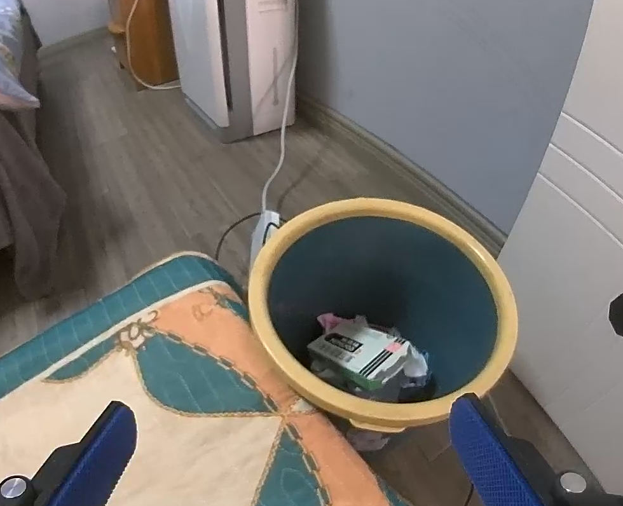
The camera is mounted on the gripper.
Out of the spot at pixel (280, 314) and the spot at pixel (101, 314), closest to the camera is the spot at pixel (101, 314).
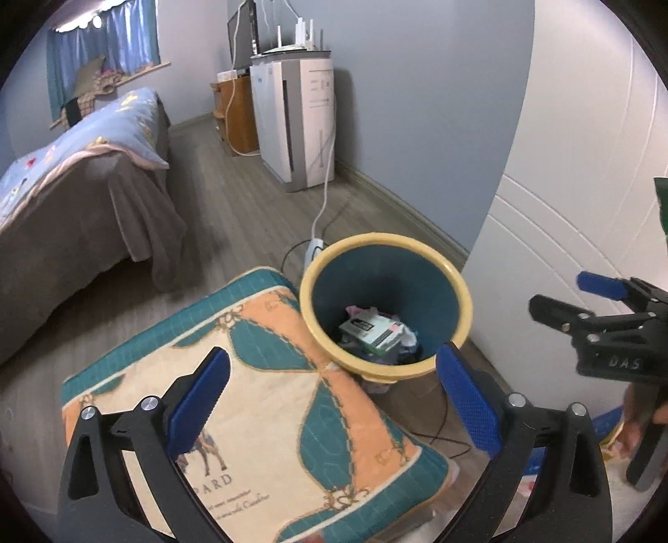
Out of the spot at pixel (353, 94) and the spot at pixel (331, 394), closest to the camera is the spot at pixel (331, 394).
